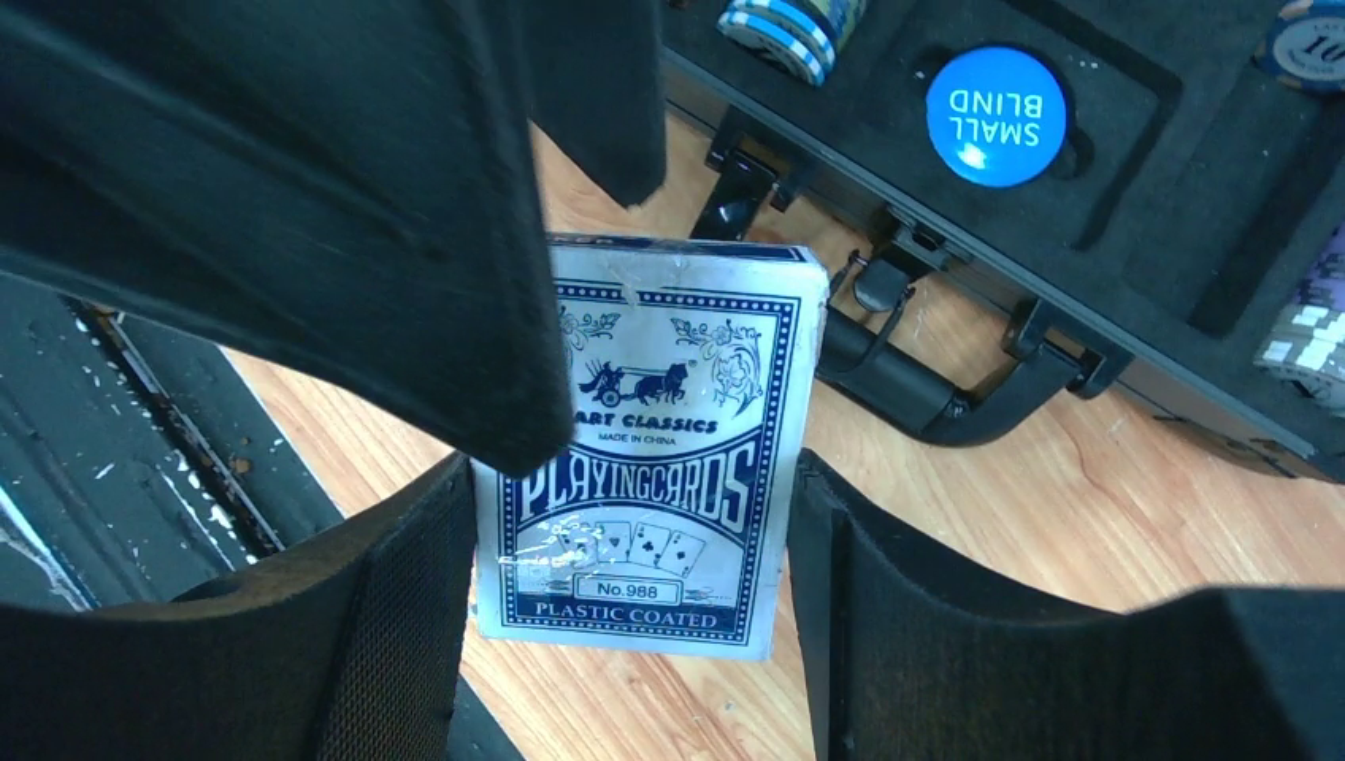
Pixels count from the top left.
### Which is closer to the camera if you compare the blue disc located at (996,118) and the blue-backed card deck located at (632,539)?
It's the blue-backed card deck.

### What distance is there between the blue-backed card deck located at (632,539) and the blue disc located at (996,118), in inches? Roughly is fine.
About 8 in, straight-line.

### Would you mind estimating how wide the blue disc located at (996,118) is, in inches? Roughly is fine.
Best guess: 2 in.

